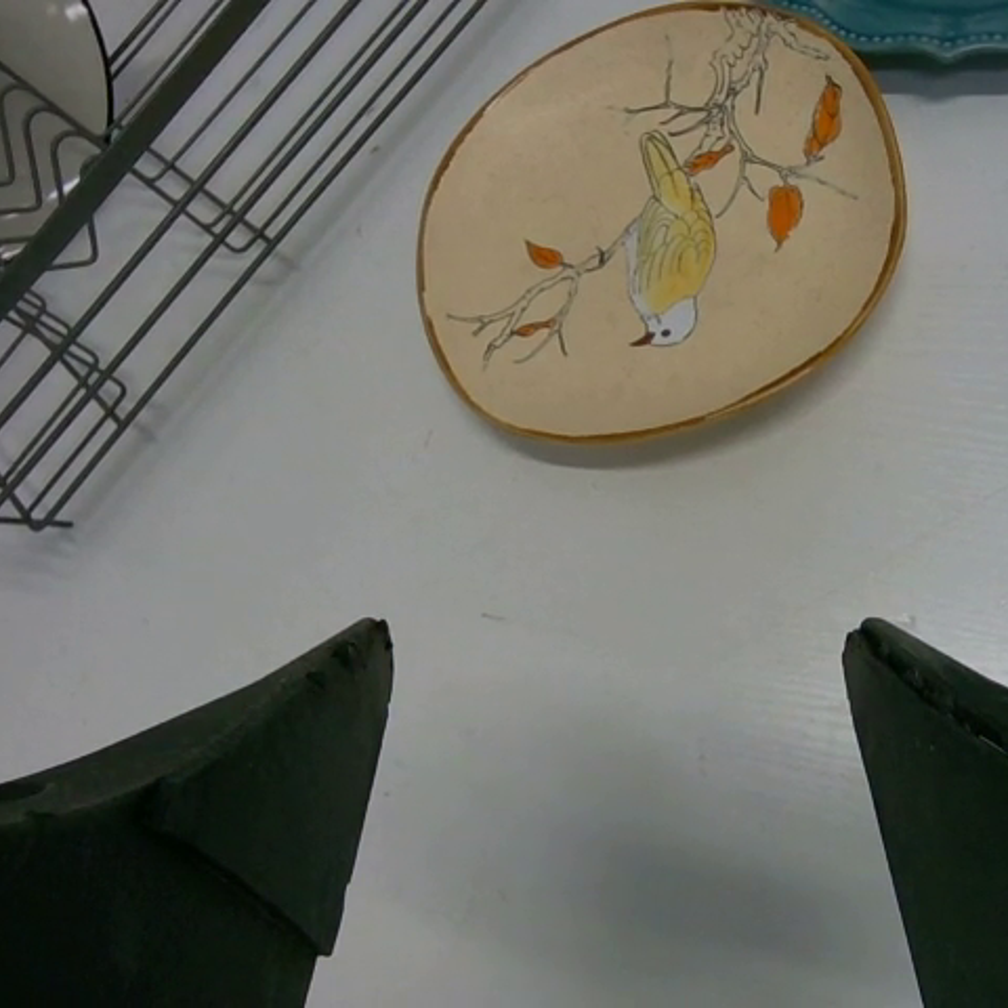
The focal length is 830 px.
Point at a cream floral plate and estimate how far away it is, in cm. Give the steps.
Pixel: (662, 225)
Endpoints: (420, 287), (897, 154)
Apparent size = sqrt((897 - 420)**2 + (287 - 154)**2) = 495 px
Actual size ~ 19.2 cm
Depth = focal length * actual size / apparent size = 830 * 19.2 / 495 = 32.2 cm
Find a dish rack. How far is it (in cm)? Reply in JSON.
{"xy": [250, 99], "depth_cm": 44.9}
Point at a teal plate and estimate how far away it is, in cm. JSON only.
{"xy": [946, 30], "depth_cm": 30.4}
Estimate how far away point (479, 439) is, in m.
0.338
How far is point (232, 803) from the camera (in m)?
0.088
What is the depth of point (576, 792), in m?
0.283
